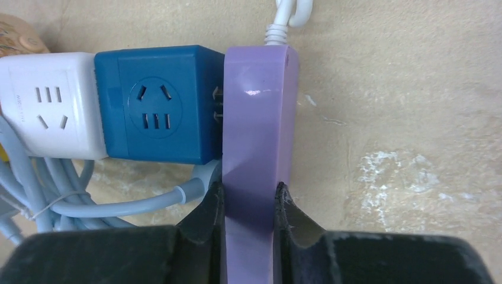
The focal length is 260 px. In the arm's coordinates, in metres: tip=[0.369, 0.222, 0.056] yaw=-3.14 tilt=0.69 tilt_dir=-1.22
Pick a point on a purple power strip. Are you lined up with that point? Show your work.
Purple power strip: pixel (260, 85)
Spot straight below the gripper: (267, 172)
Error right in the picture ≈ 0.010 m, after correcting for the viewing angle (in raw pixels, the point is left of the landing spot)
Error up in the picture ≈ 0.058 m
Picture right, in the arm's axes = (cos(yaw), sin(yaw)) = (cos(-3.14), sin(-3.14)) = (-1.000, -0.002)
Picture up, in the arm's axes = (-sin(yaw), cos(yaw)) = (0.002, -1.000)
Move = error right × picture right + error up × picture up = 0.010 × (-1.000, -0.002) + 0.058 × (0.002, -1.000) = (-0.010, -0.058) m
Goal = tip + move = (0.369, 0.222) + (-0.010, -0.058) = (0.359, 0.164) m
Distance to move = √((-0.010)² + (-0.058)²) = 0.059 m
Lined up (within 0.02 m)? 0.059 ≥ 0.02, so no
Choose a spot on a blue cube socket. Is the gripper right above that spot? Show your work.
Blue cube socket: pixel (161, 82)
Spot straight below the gripper: (267, 172)
Error right in the picture ≈ -0.039 m
Error up in the picture ≈ 0.060 m
Picture right, in the arm's axes = (cos(yaw), sin(yaw)) = (cos(-3.14), sin(-3.14)) = (-1.000, -0.002)
Picture up, in the arm's axes = (-sin(yaw), cos(yaw)) = (0.002, -1.000)
Move = error right × picture right + error up × picture up = -0.039 × (-1.000, -0.002) + 0.060 × (0.002, -1.000) = (0.039, -0.060) m
Goal = tip + move = (0.369, 0.222) + (0.039, -0.060) = (0.408, 0.162) m
Distance to move = √(0.039² + (-0.060)²) = 0.072 m
Lined up (within 0.02 m)? 0.072 ≥ 0.02, so no
